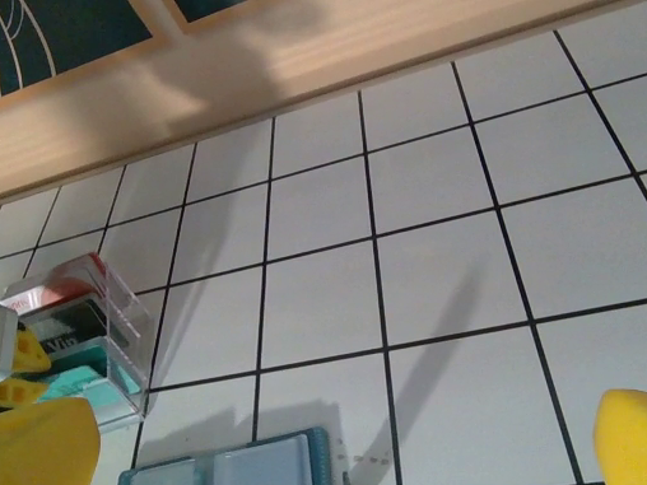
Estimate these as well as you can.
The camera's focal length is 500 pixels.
Could you check which is nearer to the camera, the surface at (530,204) or the surface at (73,238)? Answer: The surface at (530,204).
Looking at this photo, what's the depth of the surface at (609,441)? (in cm) Answer: 8.8 centimetres.
From the viewpoint of this shot, is the surface at (130,423) under 20 centimetres away? Write 1 for yes and 0 for no. Answer: 0
The surface at (203,252) and the surface at (530,256): which of them is farther from the lens? Answer: The surface at (203,252).
what is distance of the surface at (200,466) to the camera
(in cm) Answer: 35.0 centimetres.
distance from the surface at (530,204) to the surface at (200,466)? (in cm) Answer: 30.6 centimetres.
